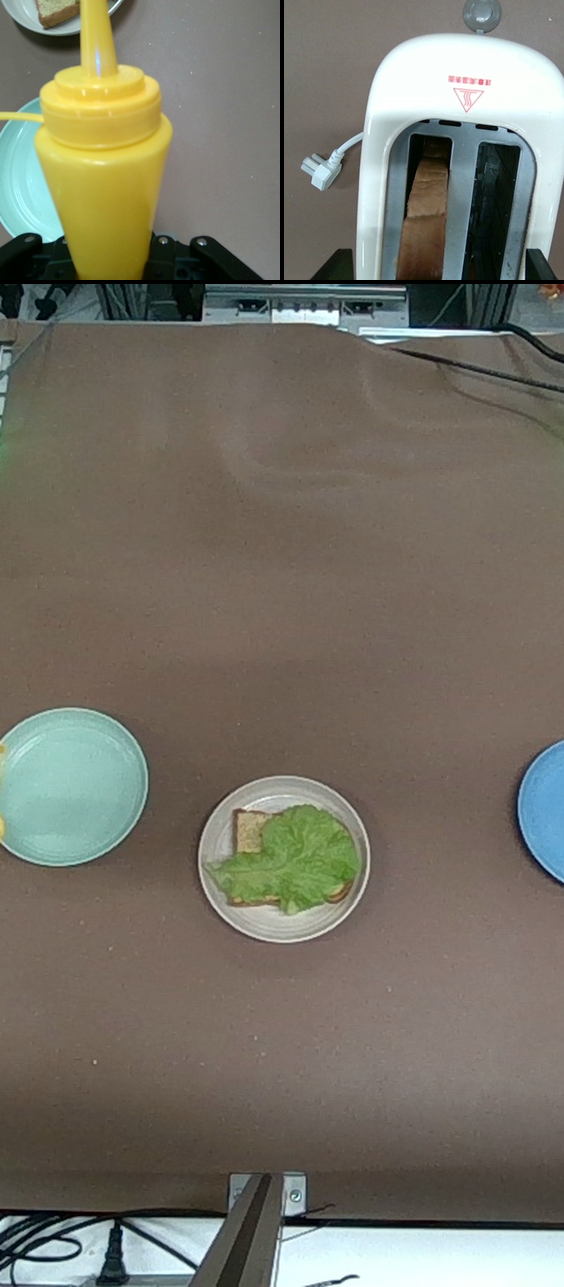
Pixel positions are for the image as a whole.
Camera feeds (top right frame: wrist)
Do you know how far the fingertips are from the white toaster at pixel (468, 73)? A rough figure will do. Answer: 10 cm.
